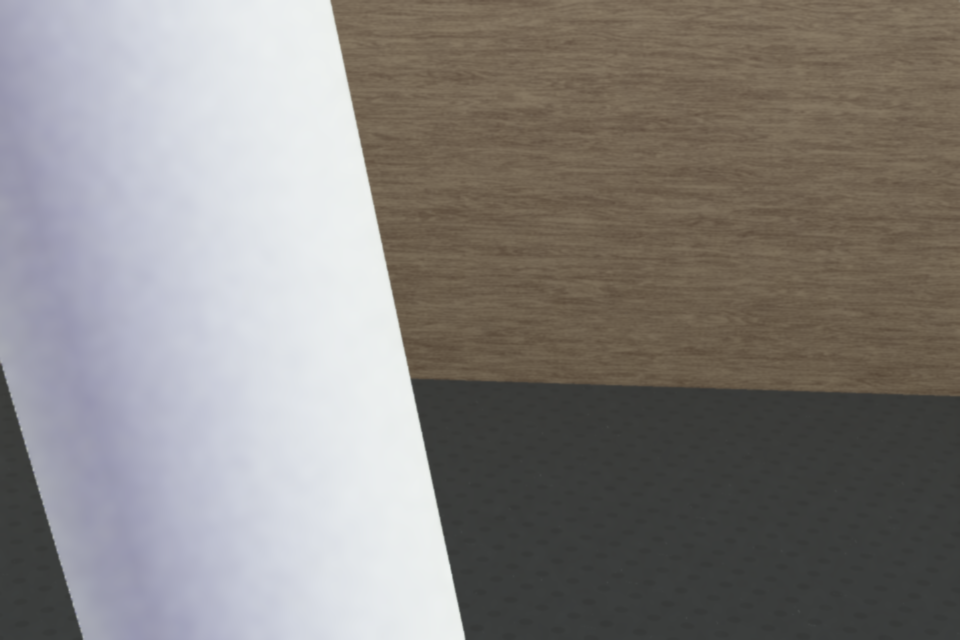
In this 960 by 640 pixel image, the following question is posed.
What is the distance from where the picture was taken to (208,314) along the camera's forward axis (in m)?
0.30

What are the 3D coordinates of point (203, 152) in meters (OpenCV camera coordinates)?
(-0.048, -0.029, 0.295)

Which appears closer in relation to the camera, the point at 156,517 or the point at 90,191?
the point at 90,191

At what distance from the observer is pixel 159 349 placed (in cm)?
30.3

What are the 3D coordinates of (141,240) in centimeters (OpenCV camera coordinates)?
(-6.0, -1.4, 29.6)

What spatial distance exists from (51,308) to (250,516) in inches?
2.09

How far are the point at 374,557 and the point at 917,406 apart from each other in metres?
3.20

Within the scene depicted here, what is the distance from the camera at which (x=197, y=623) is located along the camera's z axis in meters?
0.32

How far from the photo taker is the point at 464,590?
257.8 centimetres

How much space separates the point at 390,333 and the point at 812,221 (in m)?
3.13

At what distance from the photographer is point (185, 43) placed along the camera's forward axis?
28.9 cm

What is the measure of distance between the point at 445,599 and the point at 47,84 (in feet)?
0.46

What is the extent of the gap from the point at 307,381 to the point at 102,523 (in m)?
0.05

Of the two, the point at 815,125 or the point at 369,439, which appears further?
the point at 815,125

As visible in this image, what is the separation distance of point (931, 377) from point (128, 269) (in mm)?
3314

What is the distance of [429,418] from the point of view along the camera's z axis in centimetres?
330.9

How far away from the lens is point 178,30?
288 millimetres

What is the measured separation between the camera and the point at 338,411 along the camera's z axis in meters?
0.32

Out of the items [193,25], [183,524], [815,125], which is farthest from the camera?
[815,125]

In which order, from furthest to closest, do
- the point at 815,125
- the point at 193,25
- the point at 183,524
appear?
the point at 815,125
the point at 183,524
the point at 193,25

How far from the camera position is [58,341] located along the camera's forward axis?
30.6 centimetres

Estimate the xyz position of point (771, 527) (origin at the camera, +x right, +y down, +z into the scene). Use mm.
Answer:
(487, 347, 2816)
